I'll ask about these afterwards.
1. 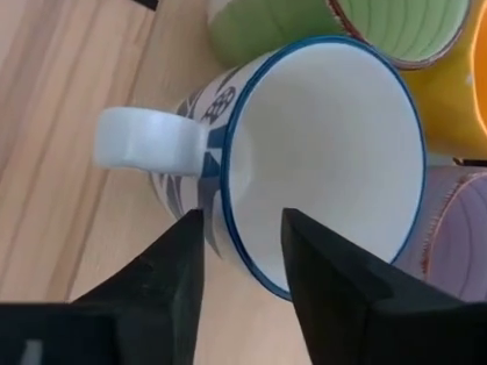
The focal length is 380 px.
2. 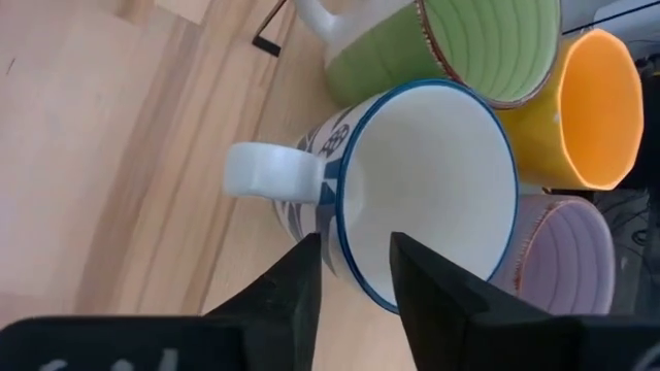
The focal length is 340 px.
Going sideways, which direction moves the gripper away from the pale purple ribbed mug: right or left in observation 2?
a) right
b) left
b) left
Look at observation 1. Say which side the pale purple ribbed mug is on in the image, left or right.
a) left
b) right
b) right
